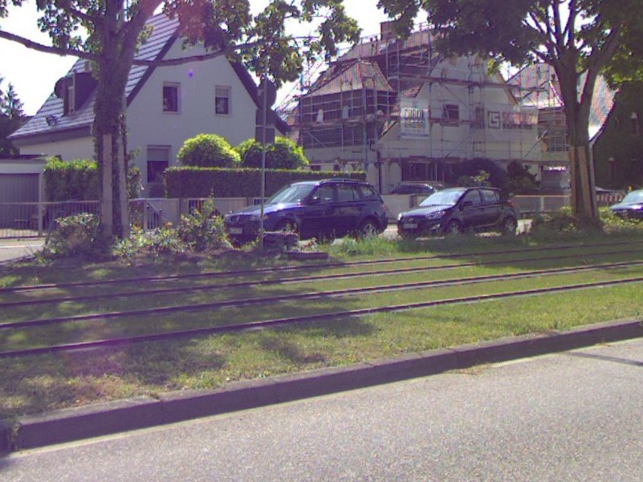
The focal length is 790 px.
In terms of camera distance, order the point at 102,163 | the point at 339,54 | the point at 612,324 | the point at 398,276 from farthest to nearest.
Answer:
1. the point at 339,54
2. the point at 102,163
3. the point at 398,276
4. the point at 612,324

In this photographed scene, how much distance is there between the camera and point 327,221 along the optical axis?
58.2ft

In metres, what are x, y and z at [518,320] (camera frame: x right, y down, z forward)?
(1.89, 0.73, 8.47)

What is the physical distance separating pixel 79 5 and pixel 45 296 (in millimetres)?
9495

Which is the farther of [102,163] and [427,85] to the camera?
[427,85]

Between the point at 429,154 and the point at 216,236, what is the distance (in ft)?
85.6

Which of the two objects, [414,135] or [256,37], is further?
[414,135]

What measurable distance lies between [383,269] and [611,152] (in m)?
44.3

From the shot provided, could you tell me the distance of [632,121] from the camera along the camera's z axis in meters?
56.0

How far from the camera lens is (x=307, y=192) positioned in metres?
19.2

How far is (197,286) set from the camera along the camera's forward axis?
11257mm

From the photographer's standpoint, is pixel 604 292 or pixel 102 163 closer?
pixel 604 292

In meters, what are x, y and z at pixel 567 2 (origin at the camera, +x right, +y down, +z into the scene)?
(7.12, -6.80, 24.57)

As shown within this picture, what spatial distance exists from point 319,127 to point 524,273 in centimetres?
3118

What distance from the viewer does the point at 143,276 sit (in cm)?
1249

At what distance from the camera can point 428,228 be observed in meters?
20.9

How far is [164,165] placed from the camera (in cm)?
2620

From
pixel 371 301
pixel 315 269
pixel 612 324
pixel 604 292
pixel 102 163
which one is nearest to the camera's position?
pixel 612 324

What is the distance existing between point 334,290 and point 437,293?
1.35 metres

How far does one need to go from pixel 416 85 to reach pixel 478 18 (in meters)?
17.8

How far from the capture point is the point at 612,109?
178 feet

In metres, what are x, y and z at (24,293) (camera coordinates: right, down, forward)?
(-3.89, 0.70, 10.01)

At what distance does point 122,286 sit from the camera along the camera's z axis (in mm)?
11036
